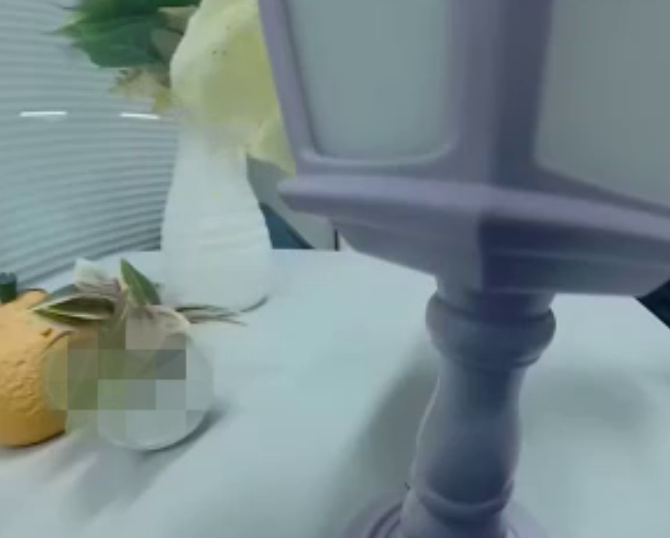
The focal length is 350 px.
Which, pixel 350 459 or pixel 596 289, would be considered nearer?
pixel 596 289

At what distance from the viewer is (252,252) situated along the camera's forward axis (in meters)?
0.346

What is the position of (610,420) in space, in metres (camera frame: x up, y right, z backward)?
(-0.078, 0.152, -0.142)

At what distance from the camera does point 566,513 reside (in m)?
0.092

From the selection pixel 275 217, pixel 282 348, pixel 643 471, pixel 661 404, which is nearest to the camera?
pixel 643 471

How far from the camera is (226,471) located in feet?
0.461

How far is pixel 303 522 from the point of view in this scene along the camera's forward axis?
0.359 ft

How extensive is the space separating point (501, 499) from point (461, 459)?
0.52 inches

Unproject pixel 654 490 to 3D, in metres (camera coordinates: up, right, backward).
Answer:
(-0.091, 0.139, -0.090)

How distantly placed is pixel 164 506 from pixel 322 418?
0.085 m

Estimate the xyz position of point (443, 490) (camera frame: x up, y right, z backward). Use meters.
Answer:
(-0.037, 0.017, -0.049)

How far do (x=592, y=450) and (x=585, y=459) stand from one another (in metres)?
0.010

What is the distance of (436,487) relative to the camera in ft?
0.165

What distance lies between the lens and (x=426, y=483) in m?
0.052

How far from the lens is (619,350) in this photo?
0.225 metres

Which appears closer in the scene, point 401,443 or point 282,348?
point 401,443

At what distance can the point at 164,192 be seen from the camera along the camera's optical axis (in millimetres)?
1007

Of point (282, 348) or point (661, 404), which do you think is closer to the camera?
point (661, 404)

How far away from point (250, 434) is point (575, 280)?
0.548 feet

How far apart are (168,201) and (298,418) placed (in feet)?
0.796

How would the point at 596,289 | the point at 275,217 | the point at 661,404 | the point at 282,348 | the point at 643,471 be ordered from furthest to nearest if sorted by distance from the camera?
the point at 275,217
the point at 282,348
the point at 661,404
the point at 643,471
the point at 596,289

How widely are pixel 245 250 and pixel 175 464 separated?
8.52 inches

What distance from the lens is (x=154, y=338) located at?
0.138 m
